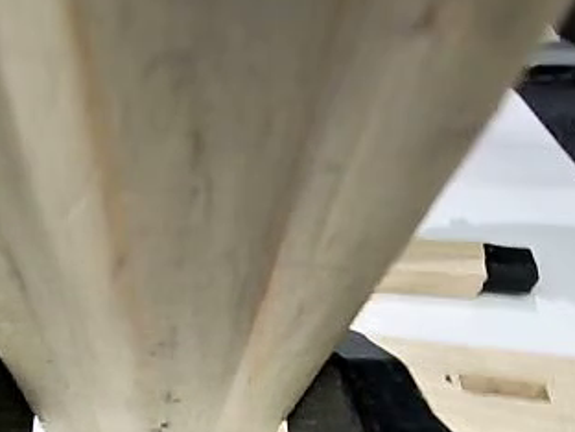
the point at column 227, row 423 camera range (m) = 0.078
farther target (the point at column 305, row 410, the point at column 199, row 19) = point at column 305, row 410
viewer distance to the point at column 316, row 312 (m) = 0.060
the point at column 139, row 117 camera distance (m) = 0.040
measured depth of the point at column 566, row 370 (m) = 0.277
